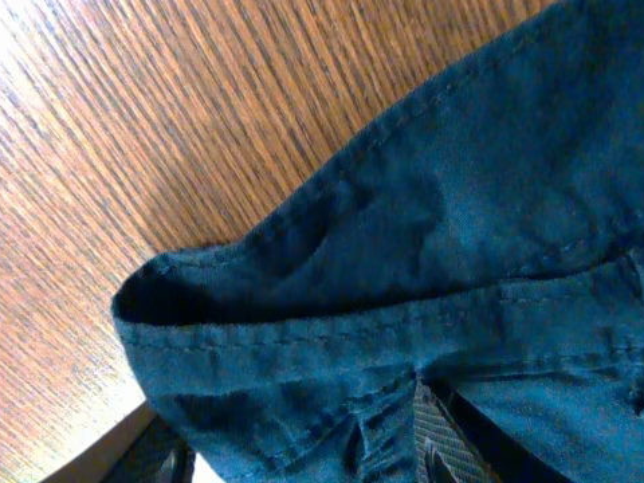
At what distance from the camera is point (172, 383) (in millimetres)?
76

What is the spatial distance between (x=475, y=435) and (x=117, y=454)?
0.173 feet

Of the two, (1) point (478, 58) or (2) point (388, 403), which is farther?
(2) point (388, 403)

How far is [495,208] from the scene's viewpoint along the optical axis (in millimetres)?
76

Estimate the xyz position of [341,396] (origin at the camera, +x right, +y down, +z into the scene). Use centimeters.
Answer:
(0.4, 3.1, 8.8)

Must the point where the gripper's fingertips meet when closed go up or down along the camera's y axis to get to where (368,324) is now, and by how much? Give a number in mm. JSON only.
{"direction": "up", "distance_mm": 19}

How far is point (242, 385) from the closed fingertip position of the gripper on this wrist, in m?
0.022

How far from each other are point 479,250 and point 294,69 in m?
0.045

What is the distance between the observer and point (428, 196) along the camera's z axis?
7.6 centimetres

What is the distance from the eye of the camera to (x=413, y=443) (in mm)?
103

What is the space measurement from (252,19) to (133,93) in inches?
0.94

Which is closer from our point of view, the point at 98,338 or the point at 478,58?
the point at 478,58

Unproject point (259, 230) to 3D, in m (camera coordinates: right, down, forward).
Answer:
(-0.011, -0.002, 0.079)

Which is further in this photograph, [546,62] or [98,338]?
[98,338]

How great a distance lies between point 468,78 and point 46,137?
0.240 feet

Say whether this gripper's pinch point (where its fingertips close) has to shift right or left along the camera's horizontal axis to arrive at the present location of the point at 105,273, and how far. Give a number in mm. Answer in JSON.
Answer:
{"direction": "left", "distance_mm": 41}

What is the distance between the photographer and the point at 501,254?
3.13 inches

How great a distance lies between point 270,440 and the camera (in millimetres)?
87

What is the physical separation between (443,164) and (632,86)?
1.18 inches

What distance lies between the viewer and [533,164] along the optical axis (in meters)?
0.073

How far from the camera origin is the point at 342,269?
0.266 ft

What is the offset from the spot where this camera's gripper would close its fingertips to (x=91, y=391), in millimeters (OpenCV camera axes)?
(-53, 3, 10)

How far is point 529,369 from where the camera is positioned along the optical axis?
0.088 meters

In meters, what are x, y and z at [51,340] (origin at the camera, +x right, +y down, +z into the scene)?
(-0.062, 0.023, 0.098)
